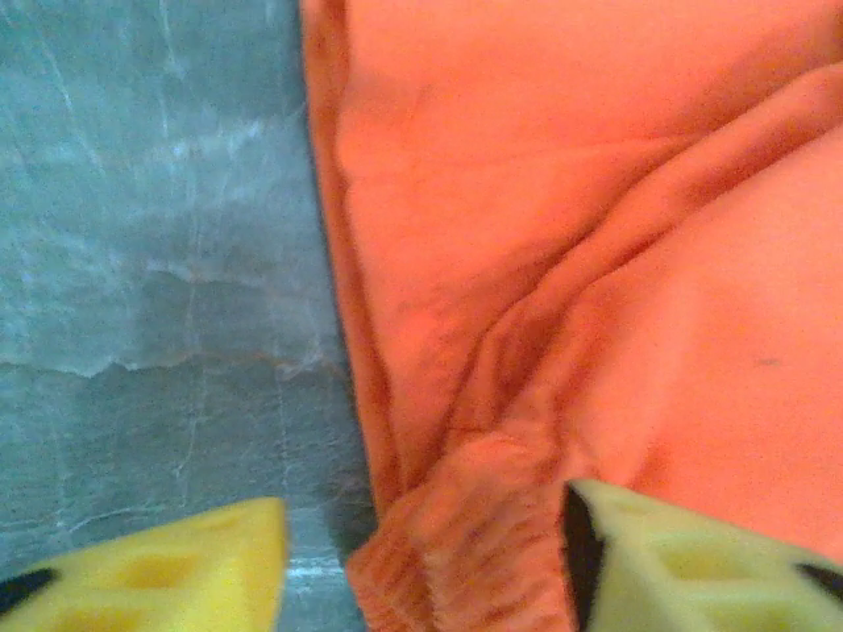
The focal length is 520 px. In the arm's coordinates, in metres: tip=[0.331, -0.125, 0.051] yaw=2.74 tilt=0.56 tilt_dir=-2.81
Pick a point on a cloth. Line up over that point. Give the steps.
Cloth: pixel (584, 194)
Where the gripper would land: (361, 448)
Offset right in the image: about 0.051 m
Offset up in the image: about 0.061 m
Image right, in the arm's axes = (cos(yaw), sin(yaw)) = (cos(2.74), sin(2.74)) = (-0.920, 0.391)
Image up, in the arm's axes = (-sin(yaw), cos(yaw)) = (-0.391, -0.920)
Move = offset right * image right + offset up * image up = 0.051 * (-0.920, 0.391) + 0.061 * (-0.391, -0.920) = (-0.071, -0.036) m
New position = tip + move = (0.331, -0.125) + (-0.071, -0.036) = (0.260, -0.161) m
Length of the move = sqrt((-0.071)^2 + (-0.036)^2) = 0.080 m
Lined up before the move (within 0.02 m)? 0.080 >= 0.02, so no
